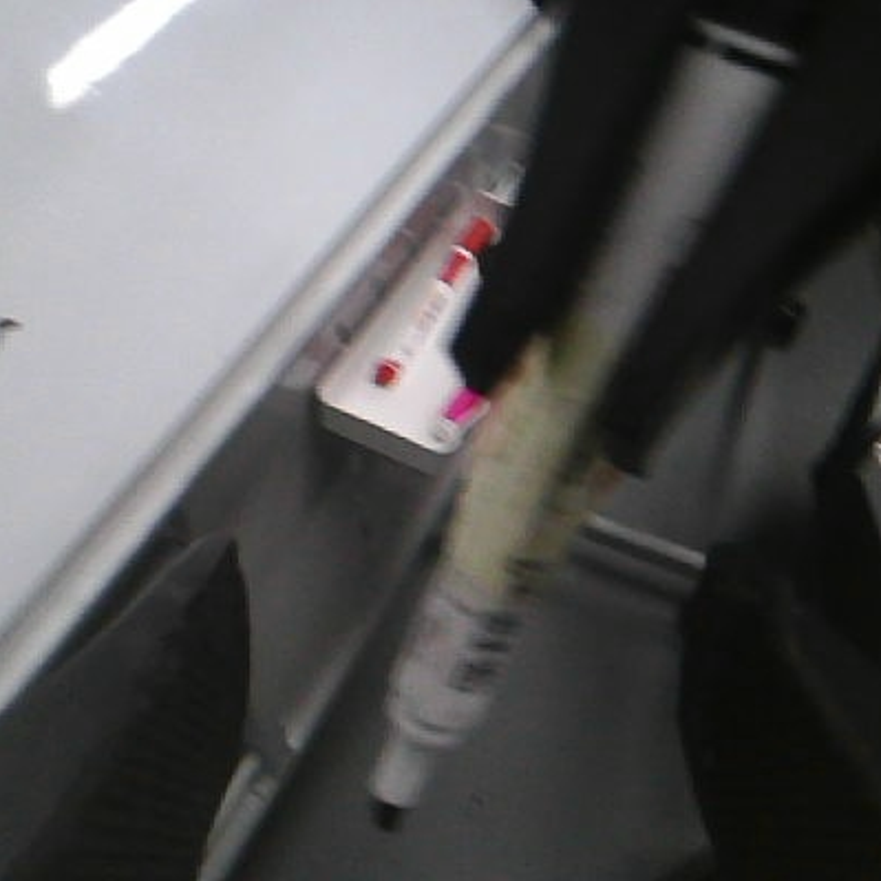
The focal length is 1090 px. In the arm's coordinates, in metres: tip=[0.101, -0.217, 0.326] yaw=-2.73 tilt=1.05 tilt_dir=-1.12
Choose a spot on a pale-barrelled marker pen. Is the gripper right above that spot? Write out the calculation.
Pale-barrelled marker pen: at (484, 597)
Spot straight below the gripper: (480, 746)
Gap right in the image ≈ 0.001 m
Gap up in the image ≈ 0.013 m
Image right, in the arm's axes = (cos(yaw), sin(yaw)) = (cos(-2.73), sin(-2.73)) = (-0.916, -0.400)
Image up, in the arm's axes = (-sin(yaw), cos(yaw)) = (0.400, -0.916)
Move = gap right × image right + gap up × image up = 0.001 × (-0.916, -0.400) + 0.013 × (0.400, -0.916) = (0.004, -0.012) m
Target = tip + move = (0.101, -0.217) + (0.004, -0.012) = (0.105, -0.229) m
Length of the move = √(0.004² + (-0.012)²) = 0.013 m
Lined up (within 0.02 m)? 0.013 < 0.02, so yes
